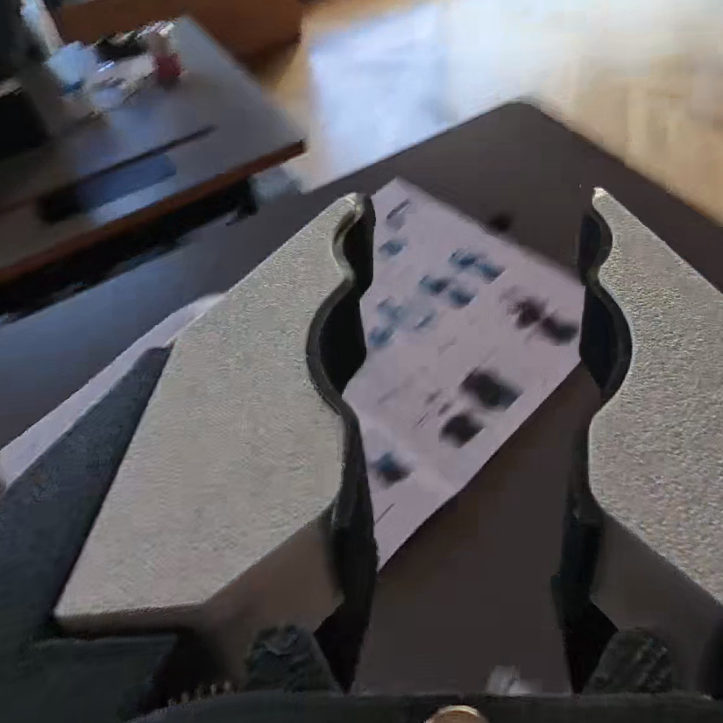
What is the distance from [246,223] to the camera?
0.712 meters

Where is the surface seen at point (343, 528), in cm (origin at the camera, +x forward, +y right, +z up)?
(7.6, -0.1, -1.6)

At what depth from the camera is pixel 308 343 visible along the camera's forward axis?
97 millimetres

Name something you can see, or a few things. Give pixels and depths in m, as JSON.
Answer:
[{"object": "open instruction booklet", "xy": [457, 357], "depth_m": 0.565}]

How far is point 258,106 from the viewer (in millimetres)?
1589

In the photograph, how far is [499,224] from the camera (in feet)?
2.144

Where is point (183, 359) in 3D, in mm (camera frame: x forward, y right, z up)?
(98, -22, 2)

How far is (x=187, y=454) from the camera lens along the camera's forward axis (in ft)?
0.278

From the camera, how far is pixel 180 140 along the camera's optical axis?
155.0cm

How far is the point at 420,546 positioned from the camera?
48.2 centimetres

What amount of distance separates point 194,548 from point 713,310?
7.1 cm

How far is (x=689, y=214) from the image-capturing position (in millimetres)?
618
